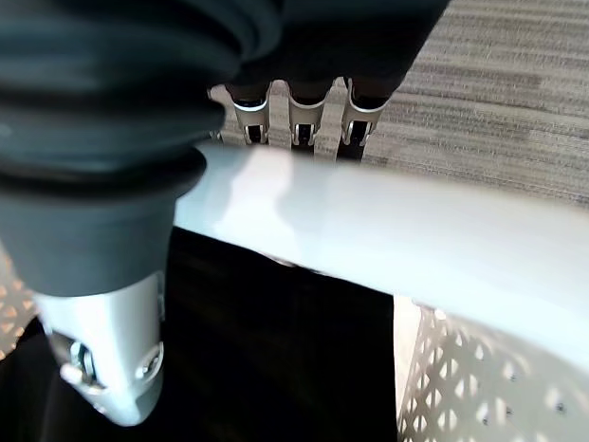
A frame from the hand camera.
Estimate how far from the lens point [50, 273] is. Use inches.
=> 2.4
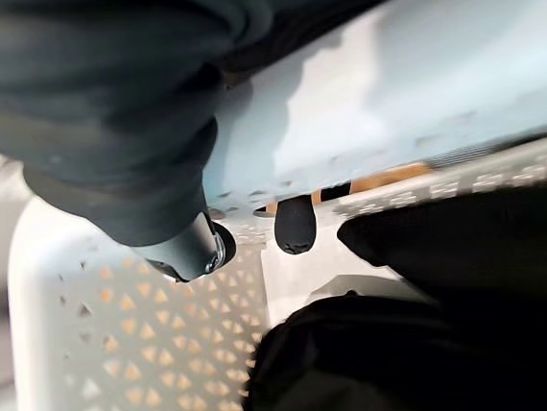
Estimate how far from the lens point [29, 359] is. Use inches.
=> 4.5
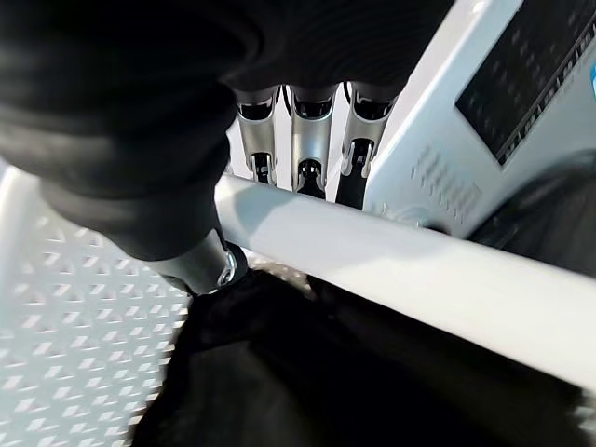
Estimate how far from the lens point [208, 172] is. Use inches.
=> 2.5
